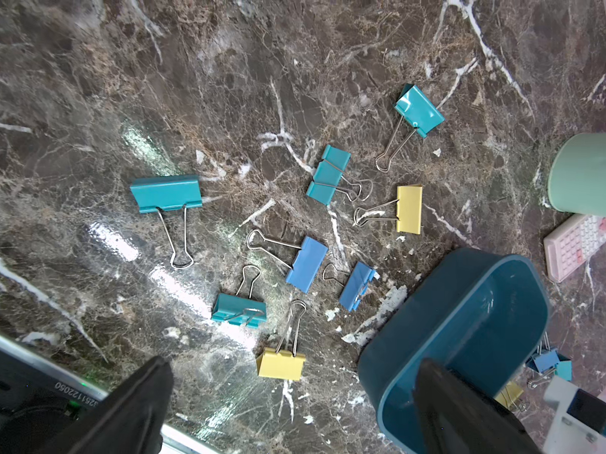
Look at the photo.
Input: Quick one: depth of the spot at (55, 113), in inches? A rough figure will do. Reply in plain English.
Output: The camera is separated from the spot at (55, 113) by 7 inches.
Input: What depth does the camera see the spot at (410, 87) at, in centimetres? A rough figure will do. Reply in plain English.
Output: The spot at (410, 87) sits 26 centimetres from the camera.
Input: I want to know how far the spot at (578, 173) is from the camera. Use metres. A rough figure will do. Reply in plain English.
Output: The z-distance from the camera to the spot at (578, 173) is 0.35 metres.
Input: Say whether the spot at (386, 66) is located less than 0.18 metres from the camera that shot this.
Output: No
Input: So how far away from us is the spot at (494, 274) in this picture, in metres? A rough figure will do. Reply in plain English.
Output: The z-distance from the camera to the spot at (494, 274) is 0.35 metres.
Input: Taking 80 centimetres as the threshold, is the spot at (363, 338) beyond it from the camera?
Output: No
